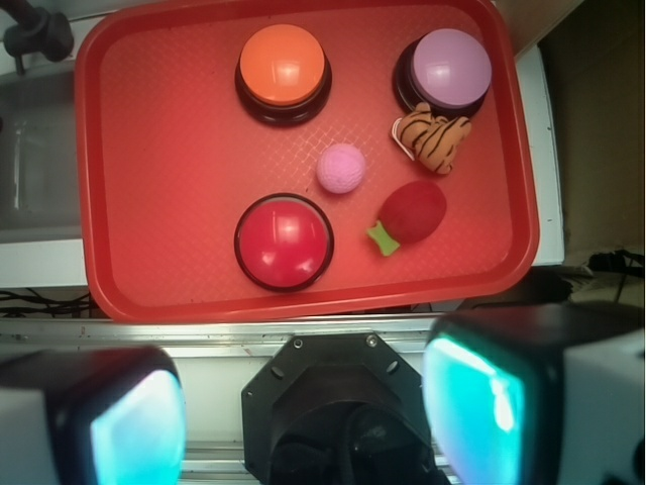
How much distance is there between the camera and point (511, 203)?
30.3cm

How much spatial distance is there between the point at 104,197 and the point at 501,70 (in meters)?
0.387

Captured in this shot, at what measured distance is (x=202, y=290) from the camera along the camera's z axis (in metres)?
0.295

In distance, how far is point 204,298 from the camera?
296 millimetres

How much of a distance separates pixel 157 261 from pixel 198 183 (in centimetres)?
7.9

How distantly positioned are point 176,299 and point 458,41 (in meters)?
0.332

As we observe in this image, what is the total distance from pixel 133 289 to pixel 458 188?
1.016ft

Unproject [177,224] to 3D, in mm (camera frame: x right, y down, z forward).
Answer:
(-116, -20, 297)

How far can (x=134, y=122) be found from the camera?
0.300 meters

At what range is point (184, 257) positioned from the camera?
0.972 ft

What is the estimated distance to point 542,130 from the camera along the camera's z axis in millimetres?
316

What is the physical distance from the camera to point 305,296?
29.3cm

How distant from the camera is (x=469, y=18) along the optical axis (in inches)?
12.02

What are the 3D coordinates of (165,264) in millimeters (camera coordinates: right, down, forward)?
(-127, 15, 296)
